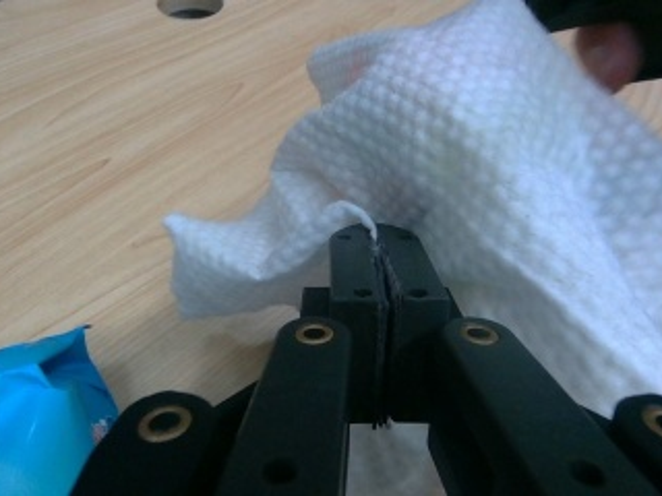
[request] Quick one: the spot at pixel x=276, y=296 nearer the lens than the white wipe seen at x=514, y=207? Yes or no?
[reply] No
